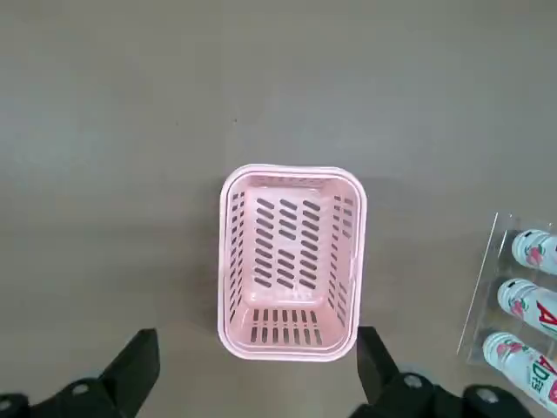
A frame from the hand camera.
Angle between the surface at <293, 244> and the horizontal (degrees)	1 deg
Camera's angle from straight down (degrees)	6 deg
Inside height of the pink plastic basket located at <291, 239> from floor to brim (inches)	6.0 in
